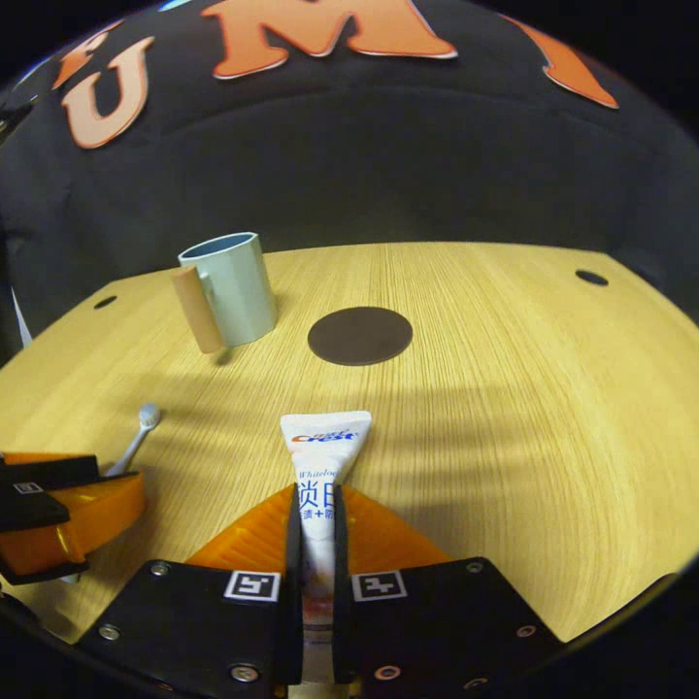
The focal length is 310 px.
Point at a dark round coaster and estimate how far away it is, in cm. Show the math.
Location: (360, 336)
Endpoints: (308, 336), (412, 336)
Size in pixels = 412 - 308 = 104 px
True size ≈ 9.1 cm
Distance from the camera = focal length × true size / size in pixels = 310 × 9.1 / 104 = 27.1 cm
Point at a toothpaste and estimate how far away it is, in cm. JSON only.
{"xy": [325, 435], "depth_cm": 16.2}
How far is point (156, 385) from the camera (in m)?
0.26
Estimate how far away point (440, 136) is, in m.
0.30
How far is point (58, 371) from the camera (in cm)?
32.0
